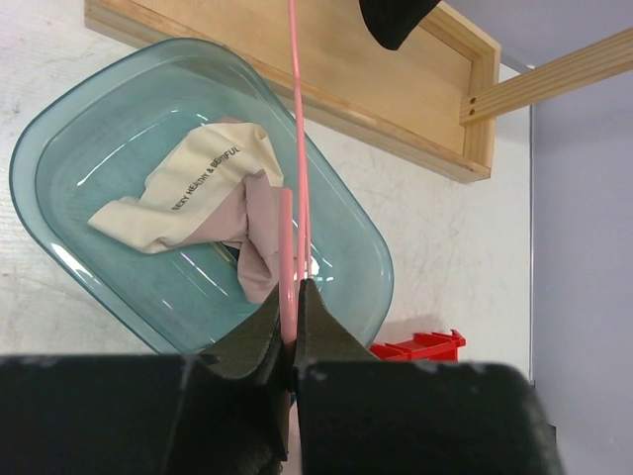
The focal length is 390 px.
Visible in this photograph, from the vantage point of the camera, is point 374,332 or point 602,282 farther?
point 602,282

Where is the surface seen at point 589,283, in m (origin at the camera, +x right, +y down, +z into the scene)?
(0.515, 0.078, 0.719)

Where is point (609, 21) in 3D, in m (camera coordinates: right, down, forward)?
(0.496, -0.370, 0.648)

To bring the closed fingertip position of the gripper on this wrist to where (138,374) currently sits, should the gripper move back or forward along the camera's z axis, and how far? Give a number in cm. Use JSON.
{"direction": "back", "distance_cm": 11.7}

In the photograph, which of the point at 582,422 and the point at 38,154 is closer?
the point at 38,154

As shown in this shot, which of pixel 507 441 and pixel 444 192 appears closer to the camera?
pixel 507 441

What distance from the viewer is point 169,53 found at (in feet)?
1.130

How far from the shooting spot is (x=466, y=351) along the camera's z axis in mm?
645

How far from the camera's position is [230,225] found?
38.1 cm

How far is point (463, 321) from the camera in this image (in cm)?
64.0

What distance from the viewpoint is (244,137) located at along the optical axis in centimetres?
41.2

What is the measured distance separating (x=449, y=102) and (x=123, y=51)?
19.21 inches

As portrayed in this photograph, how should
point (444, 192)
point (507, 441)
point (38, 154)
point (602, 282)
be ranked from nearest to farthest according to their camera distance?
point (507, 441), point (38, 154), point (444, 192), point (602, 282)

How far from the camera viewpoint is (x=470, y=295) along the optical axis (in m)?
0.652

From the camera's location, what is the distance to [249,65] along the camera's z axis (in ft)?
1.244

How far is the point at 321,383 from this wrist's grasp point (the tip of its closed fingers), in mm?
117

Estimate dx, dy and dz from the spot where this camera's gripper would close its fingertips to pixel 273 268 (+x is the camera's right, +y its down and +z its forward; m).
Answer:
(-0.038, 0.011, 0.258)

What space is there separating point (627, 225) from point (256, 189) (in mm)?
670

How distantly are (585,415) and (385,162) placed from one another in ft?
1.989

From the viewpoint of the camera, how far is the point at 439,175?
0.626 metres

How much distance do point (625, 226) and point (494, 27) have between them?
42.1 centimetres

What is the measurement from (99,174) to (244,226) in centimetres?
14.8

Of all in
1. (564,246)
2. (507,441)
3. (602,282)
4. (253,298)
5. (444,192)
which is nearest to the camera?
(507,441)

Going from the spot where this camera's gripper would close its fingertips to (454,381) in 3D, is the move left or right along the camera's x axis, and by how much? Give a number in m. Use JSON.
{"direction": "right", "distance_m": 0.017}

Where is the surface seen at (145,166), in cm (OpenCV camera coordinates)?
(-17.2, -7.7, 39.5)

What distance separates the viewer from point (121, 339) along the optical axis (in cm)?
37.7

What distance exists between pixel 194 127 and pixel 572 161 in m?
0.728
